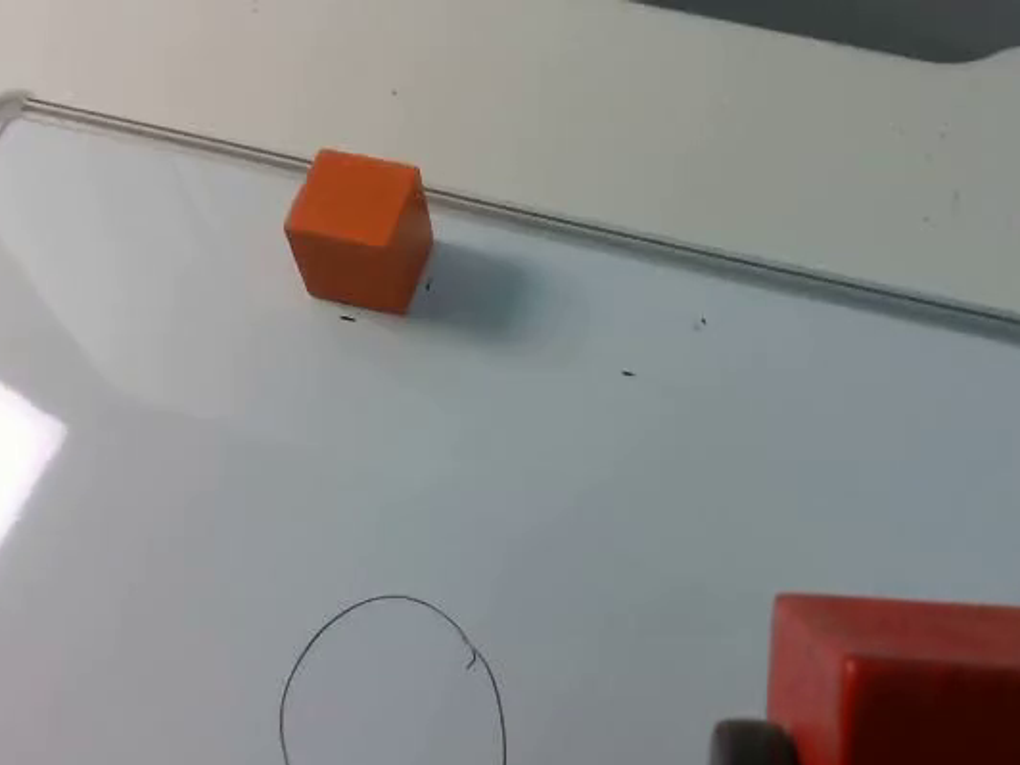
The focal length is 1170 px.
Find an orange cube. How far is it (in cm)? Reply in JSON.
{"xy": [359, 231], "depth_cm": 51.7}
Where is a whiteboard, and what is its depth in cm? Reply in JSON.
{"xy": [610, 440], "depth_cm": 52.6}
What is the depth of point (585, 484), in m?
0.516
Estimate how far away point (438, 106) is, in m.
0.632
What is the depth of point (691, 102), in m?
0.623
